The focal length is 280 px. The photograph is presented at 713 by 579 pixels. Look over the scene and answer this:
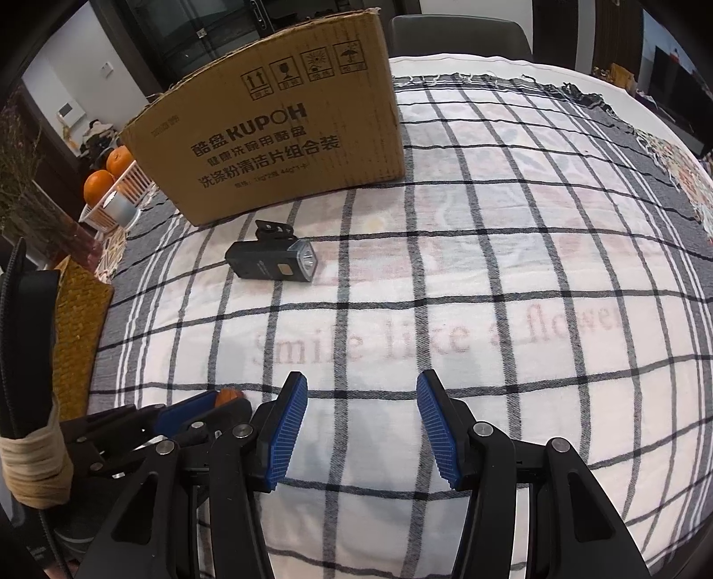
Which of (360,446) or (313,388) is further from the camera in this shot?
(313,388)

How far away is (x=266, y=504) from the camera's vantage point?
0.135 metres

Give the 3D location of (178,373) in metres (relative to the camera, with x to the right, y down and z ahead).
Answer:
(-0.154, 0.056, 0.190)

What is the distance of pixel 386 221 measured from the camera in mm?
205

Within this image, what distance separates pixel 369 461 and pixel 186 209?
0.915ft

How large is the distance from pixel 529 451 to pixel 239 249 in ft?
0.693

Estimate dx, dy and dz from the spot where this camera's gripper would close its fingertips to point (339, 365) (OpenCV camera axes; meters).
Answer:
(-0.014, 0.000, 0.037)

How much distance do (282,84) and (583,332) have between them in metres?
0.257

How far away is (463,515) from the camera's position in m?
0.112

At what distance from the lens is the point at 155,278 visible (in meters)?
0.250

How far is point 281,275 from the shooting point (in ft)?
0.639

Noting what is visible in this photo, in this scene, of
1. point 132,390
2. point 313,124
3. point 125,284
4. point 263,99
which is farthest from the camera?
point 125,284

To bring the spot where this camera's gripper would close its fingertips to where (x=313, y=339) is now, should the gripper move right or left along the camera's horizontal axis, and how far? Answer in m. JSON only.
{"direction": "left", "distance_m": 0.032}

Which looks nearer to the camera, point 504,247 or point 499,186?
point 504,247

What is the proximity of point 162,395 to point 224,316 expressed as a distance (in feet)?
0.314

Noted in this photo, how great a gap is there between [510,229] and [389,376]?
14.0 cm

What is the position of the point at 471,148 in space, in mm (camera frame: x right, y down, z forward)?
(111, -159, 226)

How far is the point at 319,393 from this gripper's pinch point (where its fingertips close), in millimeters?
44

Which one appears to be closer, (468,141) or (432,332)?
(432,332)

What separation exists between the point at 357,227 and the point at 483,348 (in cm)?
12.9

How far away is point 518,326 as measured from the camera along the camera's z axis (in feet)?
0.493

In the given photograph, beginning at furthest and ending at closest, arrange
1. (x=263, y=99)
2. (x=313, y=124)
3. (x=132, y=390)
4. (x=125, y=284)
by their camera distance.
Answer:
(x=125, y=284)
(x=132, y=390)
(x=313, y=124)
(x=263, y=99)

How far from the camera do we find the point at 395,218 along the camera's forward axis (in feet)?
0.670

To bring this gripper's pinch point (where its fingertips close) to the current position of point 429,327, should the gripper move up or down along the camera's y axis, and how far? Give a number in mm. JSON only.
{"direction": "up", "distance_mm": 24}

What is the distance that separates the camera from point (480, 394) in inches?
5.51

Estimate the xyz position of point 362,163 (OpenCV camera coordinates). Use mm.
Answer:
(1, -116, 200)

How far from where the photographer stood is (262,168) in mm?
198
